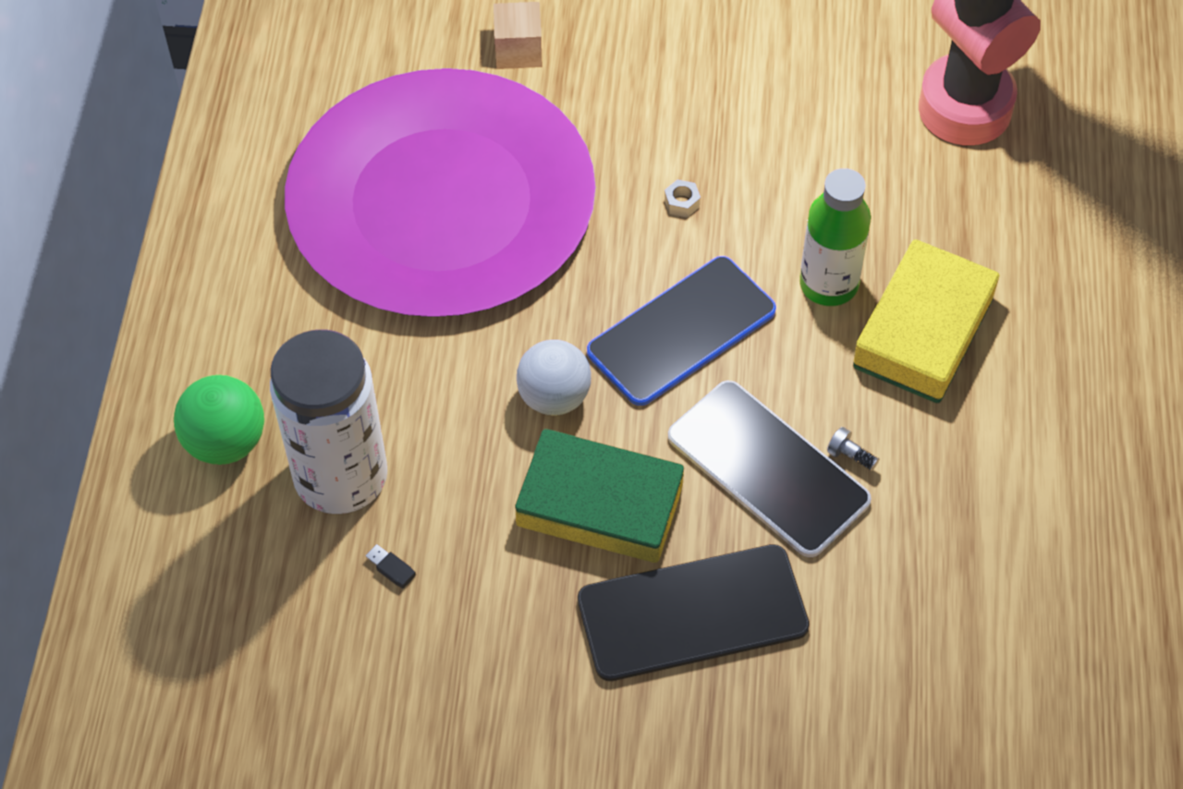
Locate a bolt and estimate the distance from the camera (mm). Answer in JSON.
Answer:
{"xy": [850, 449], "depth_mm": 1532}

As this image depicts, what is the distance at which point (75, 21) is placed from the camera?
1955 mm

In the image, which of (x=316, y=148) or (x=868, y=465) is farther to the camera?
(x=316, y=148)

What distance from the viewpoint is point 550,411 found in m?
1.54

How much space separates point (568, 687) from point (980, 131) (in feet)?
1.93

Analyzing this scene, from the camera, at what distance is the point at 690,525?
1518 mm

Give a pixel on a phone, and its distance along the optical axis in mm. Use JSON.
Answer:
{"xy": [769, 468], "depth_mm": 1533}

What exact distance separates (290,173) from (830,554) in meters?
0.54

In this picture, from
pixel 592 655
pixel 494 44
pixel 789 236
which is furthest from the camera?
pixel 494 44

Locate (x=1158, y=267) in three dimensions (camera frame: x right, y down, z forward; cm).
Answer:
(45.1, -10.1, 163.8)

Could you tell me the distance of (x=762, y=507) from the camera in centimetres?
151.6

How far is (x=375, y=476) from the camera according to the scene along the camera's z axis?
4.932 ft

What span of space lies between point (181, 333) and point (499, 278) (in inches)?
9.92

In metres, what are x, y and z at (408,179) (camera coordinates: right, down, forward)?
(-0.150, -0.176, 1.682)

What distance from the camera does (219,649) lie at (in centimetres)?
146.6

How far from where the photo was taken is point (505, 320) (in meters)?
1.61

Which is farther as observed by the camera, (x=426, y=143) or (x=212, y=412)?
(x=426, y=143)

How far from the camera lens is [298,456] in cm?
145.8

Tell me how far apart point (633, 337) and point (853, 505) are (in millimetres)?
219
